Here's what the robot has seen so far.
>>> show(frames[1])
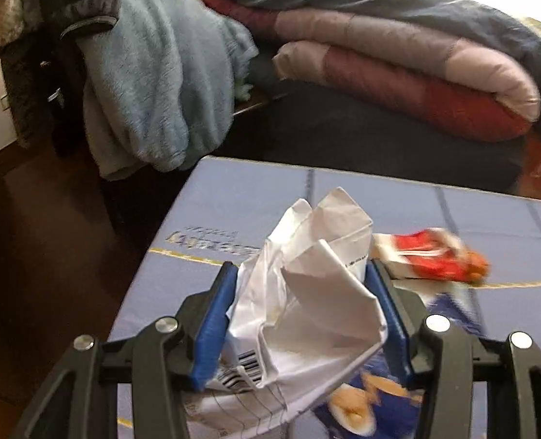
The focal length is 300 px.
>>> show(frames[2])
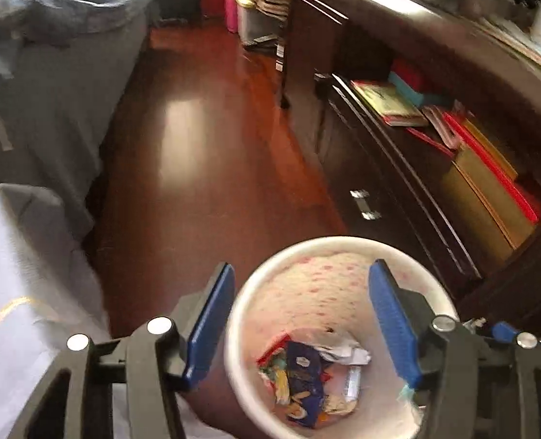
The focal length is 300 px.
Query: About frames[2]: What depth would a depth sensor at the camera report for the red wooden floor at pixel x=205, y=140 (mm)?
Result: Roughly 1065 millimeters.
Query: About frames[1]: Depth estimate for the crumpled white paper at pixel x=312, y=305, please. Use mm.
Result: The crumpled white paper at pixel x=312, y=305 sits about 92 millimeters away.
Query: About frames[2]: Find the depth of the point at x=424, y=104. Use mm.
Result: Close to 595 millimeters.
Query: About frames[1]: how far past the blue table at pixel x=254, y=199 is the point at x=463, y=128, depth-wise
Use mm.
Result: Around 82 millimeters, I think.
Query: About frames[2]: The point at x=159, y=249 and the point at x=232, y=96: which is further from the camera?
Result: The point at x=232, y=96 is the farther one.
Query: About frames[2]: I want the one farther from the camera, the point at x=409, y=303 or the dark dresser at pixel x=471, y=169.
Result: It would be the dark dresser at pixel x=471, y=169.
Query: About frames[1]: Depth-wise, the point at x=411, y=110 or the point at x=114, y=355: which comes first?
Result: The point at x=114, y=355, it seems.
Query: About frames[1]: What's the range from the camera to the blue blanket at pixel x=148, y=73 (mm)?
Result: 385 millimeters or so.
